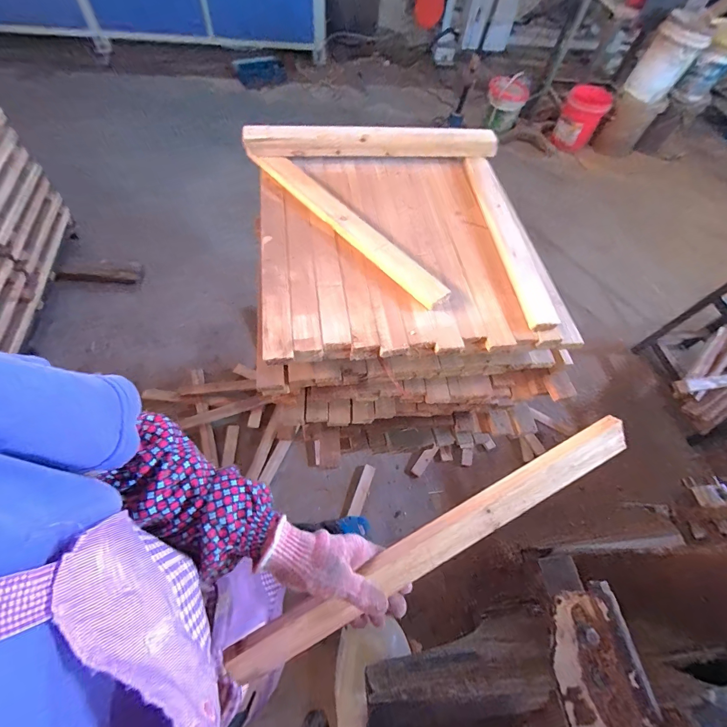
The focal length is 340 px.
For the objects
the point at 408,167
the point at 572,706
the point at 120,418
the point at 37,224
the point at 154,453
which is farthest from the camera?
the point at 37,224

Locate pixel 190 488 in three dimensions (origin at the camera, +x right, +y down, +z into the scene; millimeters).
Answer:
(-174, 126, 343)

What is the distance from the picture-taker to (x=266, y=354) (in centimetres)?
47.0

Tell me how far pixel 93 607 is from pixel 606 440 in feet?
1.570

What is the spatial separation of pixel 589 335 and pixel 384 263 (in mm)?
1819

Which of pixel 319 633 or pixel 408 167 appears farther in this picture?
pixel 408 167

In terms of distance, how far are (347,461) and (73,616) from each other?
4.147ft

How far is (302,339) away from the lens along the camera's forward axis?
1.604ft

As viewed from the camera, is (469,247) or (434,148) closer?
(469,247)

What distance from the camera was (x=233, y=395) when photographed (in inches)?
57.52

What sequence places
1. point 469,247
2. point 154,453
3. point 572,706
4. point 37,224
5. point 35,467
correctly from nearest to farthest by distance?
point 35,467 < point 154,453 < point 572,706 < point 469,247 < point 37,224

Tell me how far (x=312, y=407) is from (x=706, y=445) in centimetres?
199.3

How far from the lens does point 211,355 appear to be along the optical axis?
163.4cm

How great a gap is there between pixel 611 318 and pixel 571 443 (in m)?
2.092

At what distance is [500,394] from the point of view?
66.3 cm

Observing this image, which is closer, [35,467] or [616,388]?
[35,467]

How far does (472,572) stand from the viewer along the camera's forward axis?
1314 mm

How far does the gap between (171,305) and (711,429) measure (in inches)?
103.98

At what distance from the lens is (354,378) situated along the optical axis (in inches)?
22.18

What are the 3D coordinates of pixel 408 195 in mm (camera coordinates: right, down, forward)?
(87, -327, 664)

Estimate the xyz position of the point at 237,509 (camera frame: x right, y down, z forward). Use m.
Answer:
(-0.128, 0.149, 0.347)

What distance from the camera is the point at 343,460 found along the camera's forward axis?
1401mm

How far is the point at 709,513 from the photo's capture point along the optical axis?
681 mm
